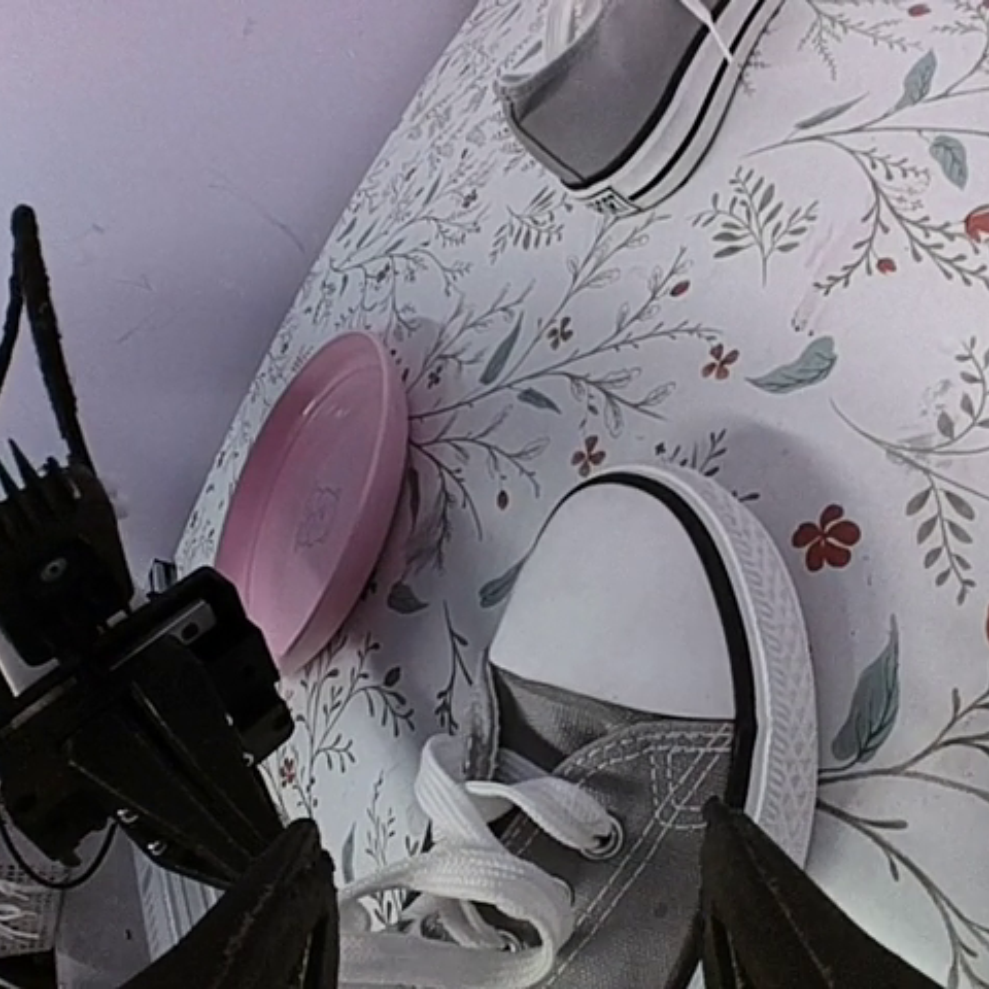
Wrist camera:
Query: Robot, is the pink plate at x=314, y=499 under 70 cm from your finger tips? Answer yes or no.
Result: yes
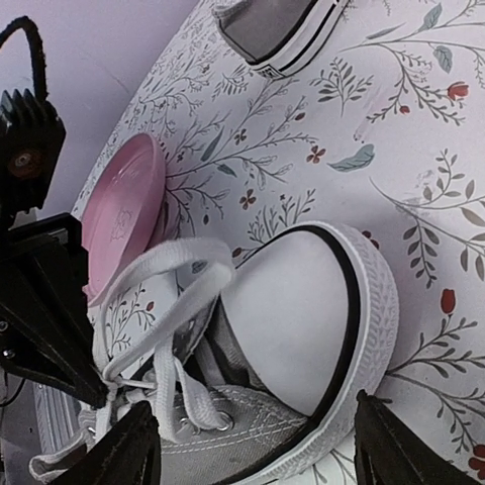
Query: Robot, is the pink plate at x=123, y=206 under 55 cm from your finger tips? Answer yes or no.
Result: yes
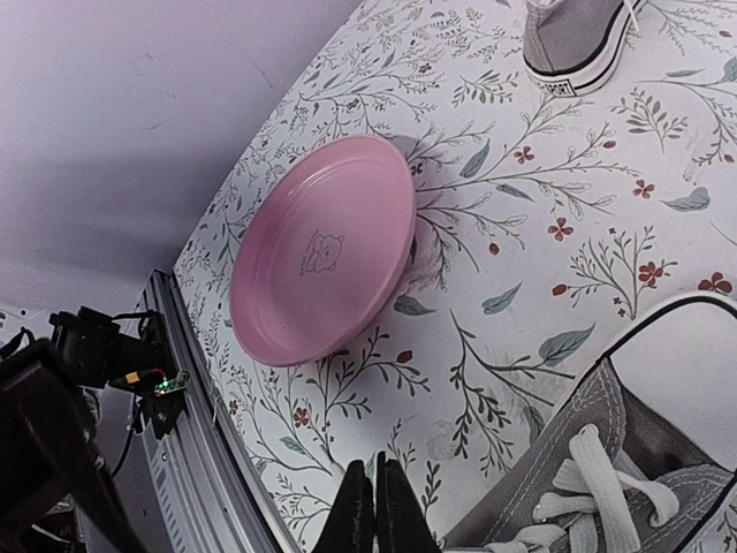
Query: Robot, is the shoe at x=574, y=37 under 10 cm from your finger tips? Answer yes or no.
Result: no
